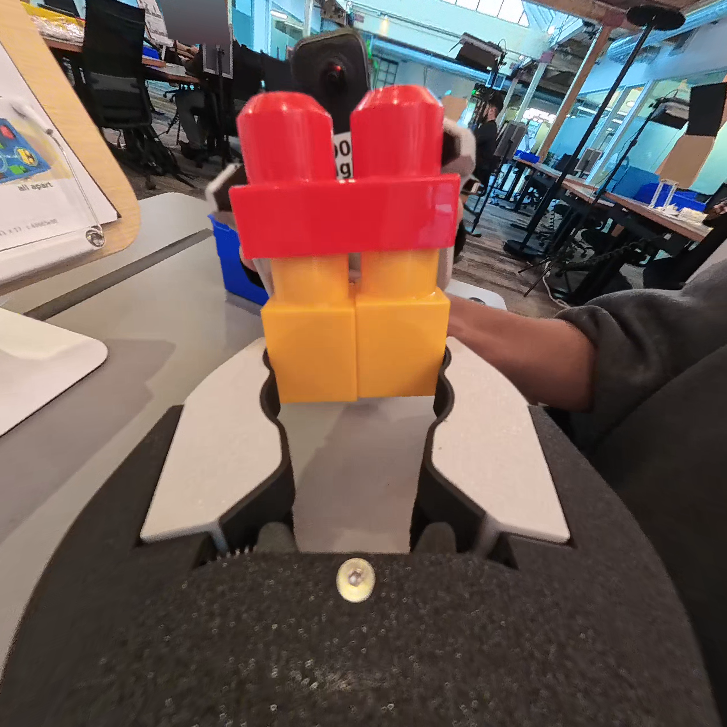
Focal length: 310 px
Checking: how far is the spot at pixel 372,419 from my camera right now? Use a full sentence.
The spot at pixel 372,419 lies at roughly 337 mm from the camera.

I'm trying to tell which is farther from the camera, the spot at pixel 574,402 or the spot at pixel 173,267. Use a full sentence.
Of the spot at pixel 574,402 and the spot at pixel 173,267, the one sitting further away is the spot at pixel 173,267.

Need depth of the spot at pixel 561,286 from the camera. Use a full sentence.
The camera is separated from the spot at pixel 561,286 by 3036 mm.

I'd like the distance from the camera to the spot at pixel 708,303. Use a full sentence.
The estimated depth of the spot at pixel 708,303 from the camera is 266 mm.

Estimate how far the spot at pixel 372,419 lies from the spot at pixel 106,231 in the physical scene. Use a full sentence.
distance from the spot at pixel 106,231 to the spot at pixel 372,419 is roughly 290 mm

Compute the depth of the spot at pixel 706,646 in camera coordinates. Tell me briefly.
The spot at pixel 706,646 sits 220 mm from the camera.

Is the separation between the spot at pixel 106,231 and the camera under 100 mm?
Nope

